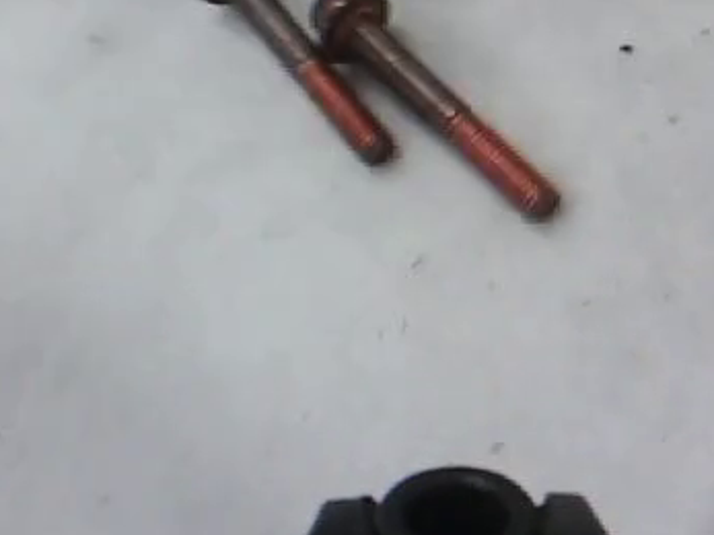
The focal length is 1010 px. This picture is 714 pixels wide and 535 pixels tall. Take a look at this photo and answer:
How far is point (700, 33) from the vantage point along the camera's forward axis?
21.7cm

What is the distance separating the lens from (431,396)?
21.7 centimetres

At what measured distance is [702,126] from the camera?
0.211 m

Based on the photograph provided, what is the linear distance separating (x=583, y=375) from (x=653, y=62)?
7.1 cm

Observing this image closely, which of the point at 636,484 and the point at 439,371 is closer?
the point at 636,484

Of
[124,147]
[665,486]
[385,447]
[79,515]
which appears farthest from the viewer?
[124,147]

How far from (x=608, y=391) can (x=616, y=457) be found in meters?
0.014

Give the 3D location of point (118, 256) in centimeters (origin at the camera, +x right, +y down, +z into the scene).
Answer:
(-5.9, -0.3, 25.7)

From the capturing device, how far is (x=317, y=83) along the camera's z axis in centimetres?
24.0

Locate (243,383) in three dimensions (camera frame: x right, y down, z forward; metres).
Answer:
(-0.026, 0.027, 0.235)

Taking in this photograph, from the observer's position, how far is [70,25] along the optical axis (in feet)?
0.929

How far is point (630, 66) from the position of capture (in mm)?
221

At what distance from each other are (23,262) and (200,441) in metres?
0.072

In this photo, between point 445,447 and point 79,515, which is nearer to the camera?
point 445,447

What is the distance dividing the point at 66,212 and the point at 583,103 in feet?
0.439

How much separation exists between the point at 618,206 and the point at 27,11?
175 mm

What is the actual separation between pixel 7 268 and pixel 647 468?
0.169m

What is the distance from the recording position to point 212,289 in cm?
24.5

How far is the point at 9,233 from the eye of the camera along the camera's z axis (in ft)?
0.891

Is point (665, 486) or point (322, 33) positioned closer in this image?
point (665, 486)

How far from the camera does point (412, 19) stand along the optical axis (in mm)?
245

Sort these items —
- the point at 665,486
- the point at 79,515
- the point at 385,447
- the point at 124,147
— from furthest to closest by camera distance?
1. the point at 124,147
2. the point at 79,515
3. the point at 385,447
4. the point at 665,486

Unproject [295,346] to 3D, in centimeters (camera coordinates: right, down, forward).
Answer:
(-1.4, 1.8, 23.3)
